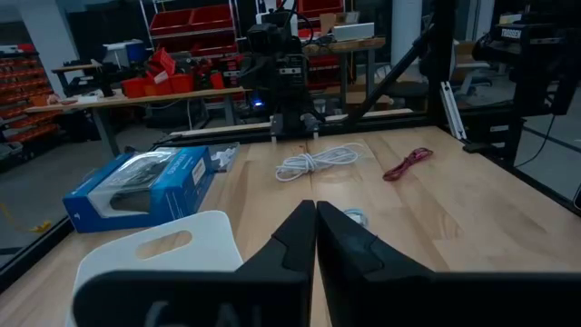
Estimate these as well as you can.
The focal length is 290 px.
<question>Is the point at <340, 242> nearer to the point the photo was taken from than the point at <466, 209>? (yes/no)</question>
<answer>yes</answer>
<question>which is deeper the point at <131, 256> or the point at <531, 152></question>
<answer>the point at <531, 152></answer>
<question>Depth reading at the point at <85, 277>? No need to be exact.</question>
<answer>257 millimetres</answer>
<question>What's the distance between the point at <531, 152> and the point at <340, 242>? No need to be exact.</question>
<answer>2955 millimetres</answer>
<question>need distance the point at <176, 21> to the point at <466, 209>
No need to be exact.</question>
<answer>4184 millimetres</answer>
<question>How much is the distance from the point at <85, 277> to the point at <21, 92>? No need to be exact.</question>
<answer>4700 millimetres</answer>
<question>Quick one: depth of the point at <176, 21>? No need to be exact.</question>
<answer>3716 millimetres</answer>
